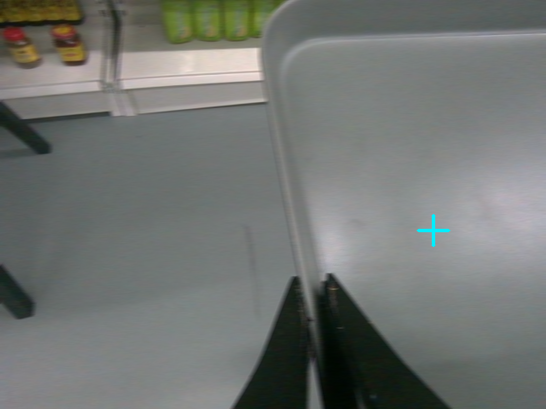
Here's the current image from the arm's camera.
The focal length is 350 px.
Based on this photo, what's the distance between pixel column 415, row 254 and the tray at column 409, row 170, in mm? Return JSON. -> {"value_mm": 31}
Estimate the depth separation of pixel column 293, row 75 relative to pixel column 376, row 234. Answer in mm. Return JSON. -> {"value_mm": 22}
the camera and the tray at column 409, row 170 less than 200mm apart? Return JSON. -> {"value": true}
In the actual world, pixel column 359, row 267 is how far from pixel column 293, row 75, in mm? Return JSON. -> {"value_mm": 79}
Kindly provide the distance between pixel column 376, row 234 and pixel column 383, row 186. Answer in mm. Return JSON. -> {"value_mm": 18}
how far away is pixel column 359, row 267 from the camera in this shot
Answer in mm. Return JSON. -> {"value_mm": 108}
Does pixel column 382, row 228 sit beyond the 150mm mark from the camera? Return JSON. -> {"value": false}
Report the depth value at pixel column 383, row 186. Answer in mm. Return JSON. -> {"value_mm": 119}
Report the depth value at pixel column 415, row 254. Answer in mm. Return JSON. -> {"value_mm": 111}
